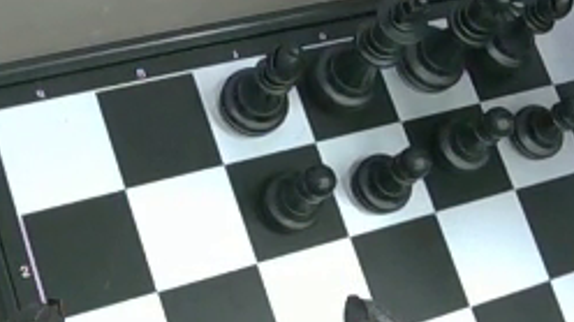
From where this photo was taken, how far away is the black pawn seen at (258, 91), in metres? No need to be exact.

0.30 metres

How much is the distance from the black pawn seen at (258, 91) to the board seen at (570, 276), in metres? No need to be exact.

0.14 metres

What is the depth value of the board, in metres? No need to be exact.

0.33 metres

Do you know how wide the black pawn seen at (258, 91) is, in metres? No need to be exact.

0.02 metres

